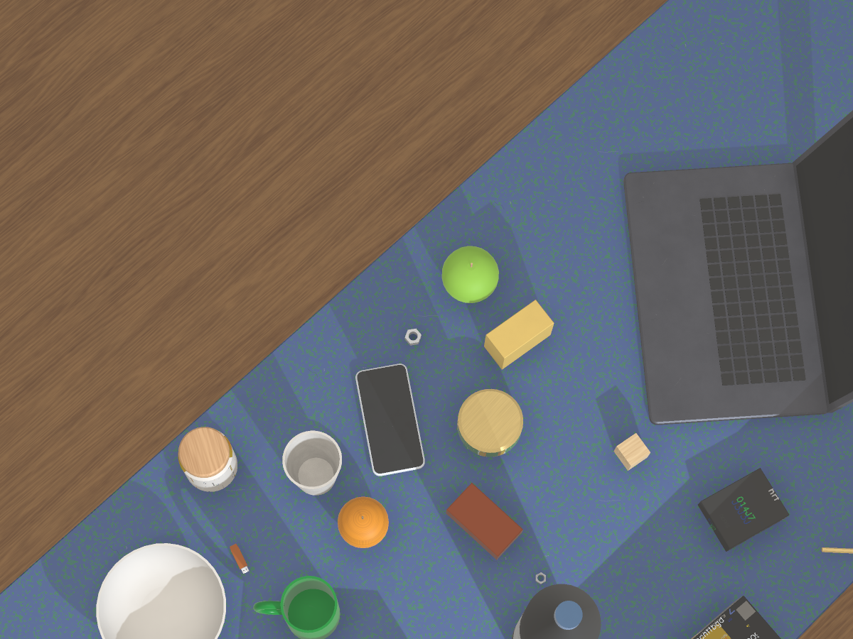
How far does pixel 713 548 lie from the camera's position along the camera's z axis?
222.5cm

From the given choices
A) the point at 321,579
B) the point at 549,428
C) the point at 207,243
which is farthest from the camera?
the point at 207,243

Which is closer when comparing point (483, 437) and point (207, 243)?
point (483, 437)

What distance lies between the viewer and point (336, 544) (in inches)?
87.38

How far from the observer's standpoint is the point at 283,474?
7.363 ft

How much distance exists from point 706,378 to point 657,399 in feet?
0.237

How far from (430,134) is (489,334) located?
102.2 centimetres

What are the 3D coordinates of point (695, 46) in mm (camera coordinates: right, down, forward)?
(379, -385, 2426)

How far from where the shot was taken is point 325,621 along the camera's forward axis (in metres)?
2.187

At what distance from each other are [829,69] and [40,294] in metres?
1.461

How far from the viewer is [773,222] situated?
2.339 meters

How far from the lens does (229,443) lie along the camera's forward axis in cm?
217.6

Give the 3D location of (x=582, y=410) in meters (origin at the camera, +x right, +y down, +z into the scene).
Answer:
(0.206, 0.121, 2.274)

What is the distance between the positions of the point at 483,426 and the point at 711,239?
0.411 meters

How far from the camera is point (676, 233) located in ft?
7.656

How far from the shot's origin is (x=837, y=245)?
2238 millimetres

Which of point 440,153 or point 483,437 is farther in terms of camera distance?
point 440,153
